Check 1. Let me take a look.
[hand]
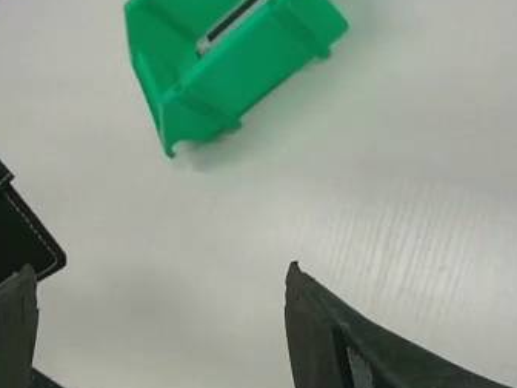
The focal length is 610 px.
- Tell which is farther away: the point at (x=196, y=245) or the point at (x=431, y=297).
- the point at (x=196, y=245)
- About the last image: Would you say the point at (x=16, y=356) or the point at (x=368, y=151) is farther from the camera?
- the point at (x=368, y=151)
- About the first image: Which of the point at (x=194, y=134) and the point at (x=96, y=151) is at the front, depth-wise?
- the point at (x=194, y=134)
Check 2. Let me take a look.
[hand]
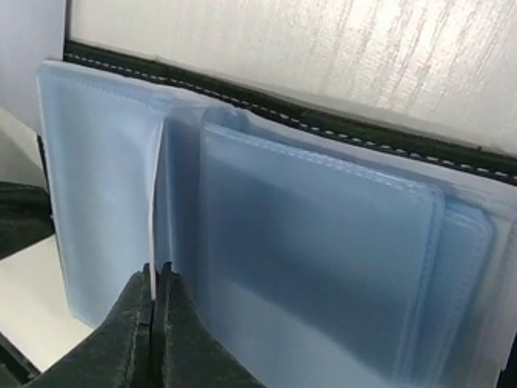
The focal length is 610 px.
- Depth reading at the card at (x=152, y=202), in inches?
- ~6 in
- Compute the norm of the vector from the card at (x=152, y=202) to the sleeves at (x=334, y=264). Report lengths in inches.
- ~2 in
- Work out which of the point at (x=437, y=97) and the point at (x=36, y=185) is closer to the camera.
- the point at (x=437, y=97)
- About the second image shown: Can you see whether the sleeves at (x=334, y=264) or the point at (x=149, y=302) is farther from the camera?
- the sleeves at (x=334, y=264)
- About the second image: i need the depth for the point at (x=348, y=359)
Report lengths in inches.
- ~6 in
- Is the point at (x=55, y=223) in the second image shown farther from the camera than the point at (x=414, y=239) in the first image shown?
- no
